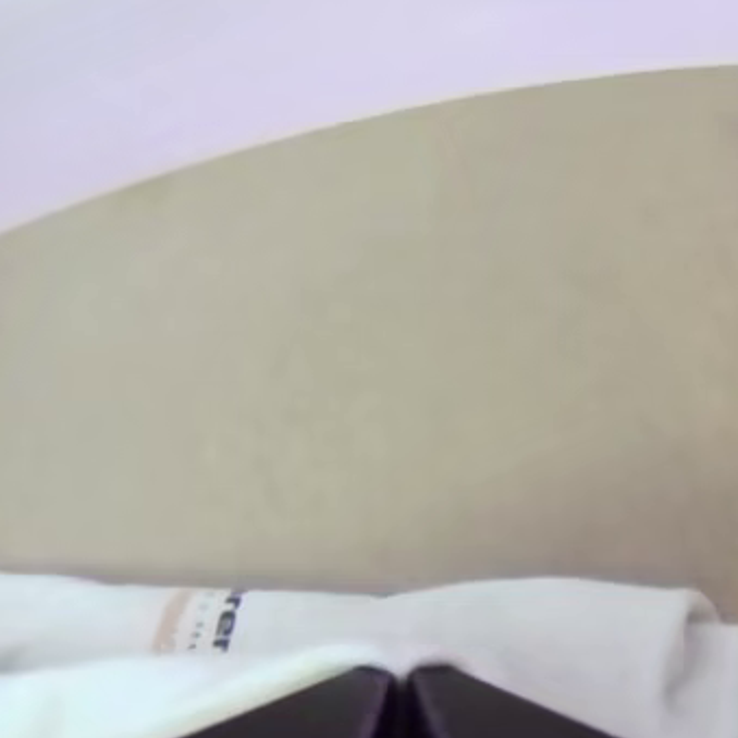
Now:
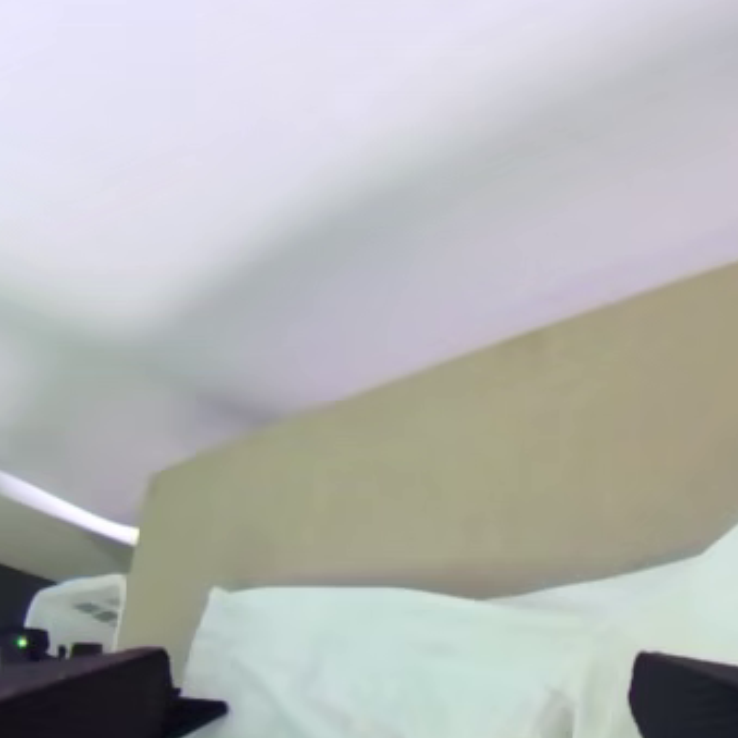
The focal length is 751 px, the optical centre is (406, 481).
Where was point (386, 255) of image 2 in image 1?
[6, 69]
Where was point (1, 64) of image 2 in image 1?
out of view
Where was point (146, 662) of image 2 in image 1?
on the gripper
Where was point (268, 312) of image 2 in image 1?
out of view
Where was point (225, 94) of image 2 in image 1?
out of view
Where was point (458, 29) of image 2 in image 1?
out of view
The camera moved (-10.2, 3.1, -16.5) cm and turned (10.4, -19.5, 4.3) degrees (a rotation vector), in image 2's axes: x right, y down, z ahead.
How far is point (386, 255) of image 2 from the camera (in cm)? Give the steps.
In image 1: (6, 69)
Lens distortion: too large to triangulate
Depth by eye ≈ 62.7 cm
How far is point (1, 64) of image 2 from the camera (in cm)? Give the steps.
In image 1: out of view, so can't triangulate
Depth by eye ≈ 43.5 cm
